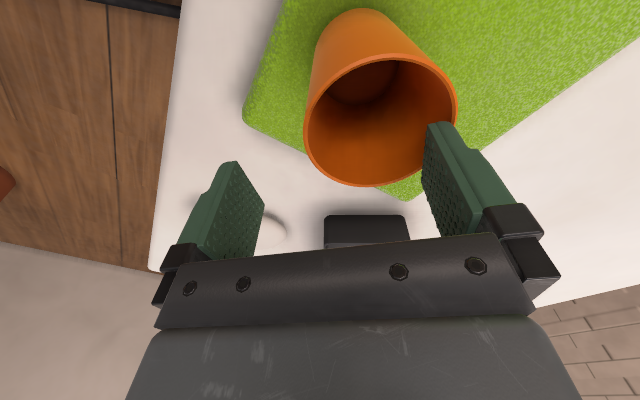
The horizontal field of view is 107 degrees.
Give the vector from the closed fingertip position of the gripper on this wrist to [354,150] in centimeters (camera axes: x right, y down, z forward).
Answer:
(1.6, -1.6, 2.4)

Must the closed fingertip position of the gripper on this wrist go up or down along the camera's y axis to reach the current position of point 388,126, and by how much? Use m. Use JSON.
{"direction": "up", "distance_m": 0.034}

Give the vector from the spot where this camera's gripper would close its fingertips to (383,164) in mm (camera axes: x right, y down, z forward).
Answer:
(32, -6, 14)

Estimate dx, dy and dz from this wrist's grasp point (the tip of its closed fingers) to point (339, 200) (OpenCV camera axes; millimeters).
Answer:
(20, 17, 197)

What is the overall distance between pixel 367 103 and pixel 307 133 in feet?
0.32

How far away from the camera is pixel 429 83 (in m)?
0.12

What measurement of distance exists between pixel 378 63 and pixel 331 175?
9.5 centimetres

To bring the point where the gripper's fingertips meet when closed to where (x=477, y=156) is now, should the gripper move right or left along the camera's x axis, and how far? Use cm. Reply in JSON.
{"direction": "right", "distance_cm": 5.1}

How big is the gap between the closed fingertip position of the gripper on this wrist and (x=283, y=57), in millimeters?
102

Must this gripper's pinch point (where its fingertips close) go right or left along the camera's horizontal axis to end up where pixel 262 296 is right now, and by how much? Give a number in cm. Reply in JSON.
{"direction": "left", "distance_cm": 2.2}

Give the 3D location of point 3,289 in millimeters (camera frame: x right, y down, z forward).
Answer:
(-2441, 690, 1829)

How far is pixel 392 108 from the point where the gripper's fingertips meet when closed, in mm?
73

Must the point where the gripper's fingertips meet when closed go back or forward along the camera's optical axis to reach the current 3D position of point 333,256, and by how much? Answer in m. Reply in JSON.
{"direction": "back", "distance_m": 0.063}

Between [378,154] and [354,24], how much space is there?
0.231ft

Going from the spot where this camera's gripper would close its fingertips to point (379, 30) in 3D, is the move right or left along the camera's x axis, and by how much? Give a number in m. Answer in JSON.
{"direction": "right", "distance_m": 0.021}

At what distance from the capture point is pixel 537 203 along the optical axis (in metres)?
0.33

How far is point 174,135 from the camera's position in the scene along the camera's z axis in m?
0.25

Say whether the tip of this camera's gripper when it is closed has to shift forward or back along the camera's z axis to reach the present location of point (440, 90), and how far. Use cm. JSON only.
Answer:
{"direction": "back", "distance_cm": 2.2}

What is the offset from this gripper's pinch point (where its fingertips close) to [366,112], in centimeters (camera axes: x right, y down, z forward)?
(2.9, -5.0, 4.9)

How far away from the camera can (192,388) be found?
0.05 m
